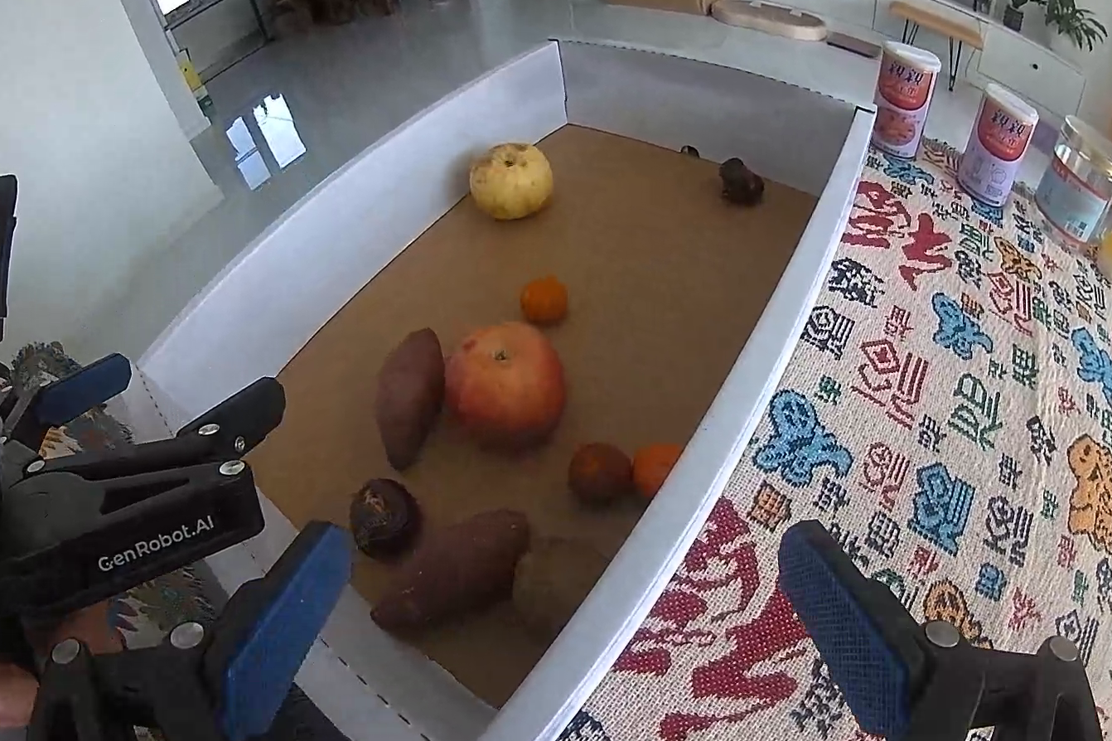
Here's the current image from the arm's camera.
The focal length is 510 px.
Ignore everything else; how wide is the red apple located at [504, 377]? 2.4in.
Estimate the distance that separates the patterned cloth located at [983, 414] and the sweet potato located at [462, 568]. 13.0in.
Distance from the small orange located at [656, 459] to the red apple located at [504, 377]? 3.3in.
